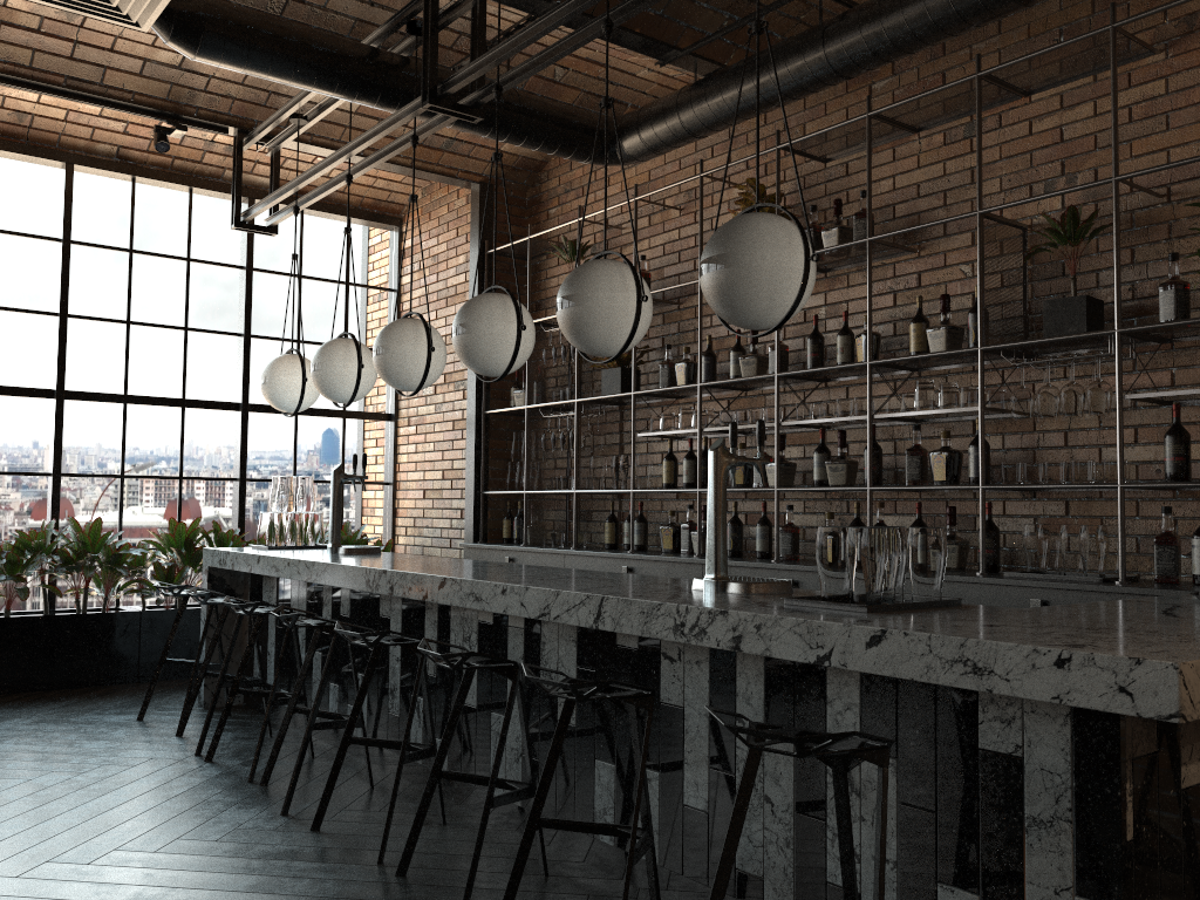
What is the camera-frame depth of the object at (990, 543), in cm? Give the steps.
Edges: (991, 502), (991, 575)
Physical size parallel to the image plane ≈ 30.6 cm
Size in pixels = 575 - 502 = 73 px
Focal length ≈ 1040 px
Depth = focal length * physical size / size in pixels = 1040 * 30.6 / 73 = 435.9 cm
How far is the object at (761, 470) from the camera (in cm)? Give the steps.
Edges: (757, 437), (754, 488)
Physical size parallel to the image plane ≈ 26.6 cm
Size in pixels = sqrt((757 - 754)^2 + (488 - 437)^2) = 51 px
Depth = focal length * physical size / size in pixels = 1040 * 26.6 / 51 = 542.4 cm
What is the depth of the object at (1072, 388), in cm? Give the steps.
Edges: (1072, 360), (1072, 415)
Physical size parallel to the image plane ≈ 21.6 cm
Size in pixels = 415 - 360 = 55 px
Depth = focal length * physical size / size in pixels = 1040 * 21.6 / 55 = 408.4 cm
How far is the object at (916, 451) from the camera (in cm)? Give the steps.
Edges: (916, 423), (916, 486)
Physical size parallel to the image plane ≈ 28.4 cm
Size in pixels = 486 - 423 = 63 px
Depth = focal length * physical size / size in pixels = 1040 * 28.4 / 63 = 468.8 cm
